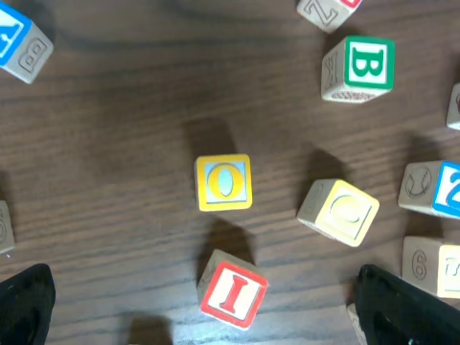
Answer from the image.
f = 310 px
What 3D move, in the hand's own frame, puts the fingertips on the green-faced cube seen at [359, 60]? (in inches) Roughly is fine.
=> Right by 4 inches, up by 2 inches, forward by 5 inches
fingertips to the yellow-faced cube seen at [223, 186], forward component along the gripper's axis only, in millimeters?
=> 79 millimeters
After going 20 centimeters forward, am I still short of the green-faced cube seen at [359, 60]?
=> No
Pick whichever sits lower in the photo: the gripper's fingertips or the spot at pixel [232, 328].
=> The spot at pixel [232, 328]
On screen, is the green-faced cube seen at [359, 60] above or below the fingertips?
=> Above
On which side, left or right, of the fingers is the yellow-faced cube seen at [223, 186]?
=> Right
